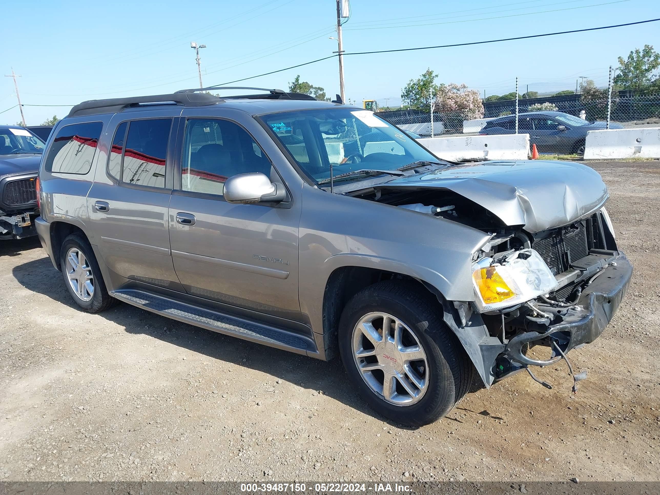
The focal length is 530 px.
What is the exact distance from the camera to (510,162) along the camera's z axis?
4.16 metres

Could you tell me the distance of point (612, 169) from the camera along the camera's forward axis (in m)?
12.5

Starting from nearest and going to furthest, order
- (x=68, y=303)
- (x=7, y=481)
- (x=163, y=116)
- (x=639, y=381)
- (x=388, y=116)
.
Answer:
(x=7, y=481)
(x=639, y=381)
(x=163, y=116)
(x=68, y=303)
(x=388, y=116)

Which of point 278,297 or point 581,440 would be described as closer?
point 581,440

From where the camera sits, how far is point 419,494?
8.98ft

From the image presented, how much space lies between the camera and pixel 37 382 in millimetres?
4223

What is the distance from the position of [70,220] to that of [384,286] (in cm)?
360

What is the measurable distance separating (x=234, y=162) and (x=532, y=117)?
15045 mm

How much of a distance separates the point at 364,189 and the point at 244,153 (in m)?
0.98

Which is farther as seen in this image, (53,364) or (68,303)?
(68,303)

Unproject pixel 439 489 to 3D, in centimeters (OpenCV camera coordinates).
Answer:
(57, 126, 276)

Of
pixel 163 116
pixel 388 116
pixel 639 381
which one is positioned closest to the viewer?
pixel 639 381

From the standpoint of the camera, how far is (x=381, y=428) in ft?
10.9

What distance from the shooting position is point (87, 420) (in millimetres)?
3629

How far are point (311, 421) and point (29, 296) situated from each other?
4506 mm

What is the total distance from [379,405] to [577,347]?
1.24m

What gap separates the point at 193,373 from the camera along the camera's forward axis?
13.7 feet

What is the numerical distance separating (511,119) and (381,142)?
1490 centimetres

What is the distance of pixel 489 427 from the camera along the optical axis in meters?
3.23

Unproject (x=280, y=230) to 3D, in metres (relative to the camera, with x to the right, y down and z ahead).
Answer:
(-0.34, -0.11, 3.58)

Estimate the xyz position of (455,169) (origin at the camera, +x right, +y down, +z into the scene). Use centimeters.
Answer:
(96, -60, 407)

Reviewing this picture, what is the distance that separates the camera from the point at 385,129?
4727 mm

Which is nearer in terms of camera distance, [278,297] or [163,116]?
[278,297]
